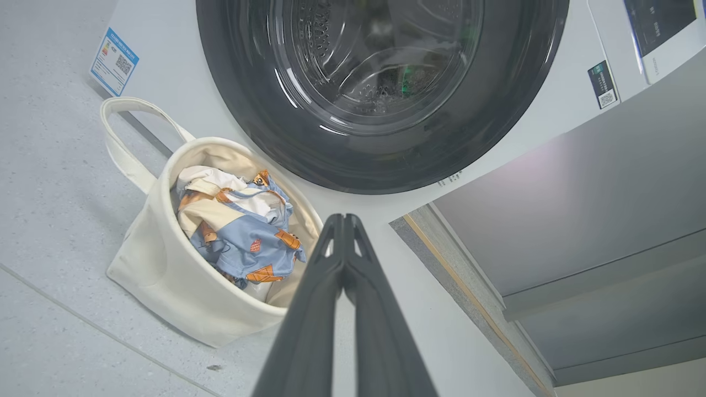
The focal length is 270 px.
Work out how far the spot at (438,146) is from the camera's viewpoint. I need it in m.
It's roughly 0.43m from the lens.
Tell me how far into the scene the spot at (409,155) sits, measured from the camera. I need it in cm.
It's 45cm away.
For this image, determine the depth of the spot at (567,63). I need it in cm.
Approximately 36cm.
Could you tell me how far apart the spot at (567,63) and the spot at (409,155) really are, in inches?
About 10in.
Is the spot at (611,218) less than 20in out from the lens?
No.
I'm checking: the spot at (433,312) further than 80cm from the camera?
Yes.
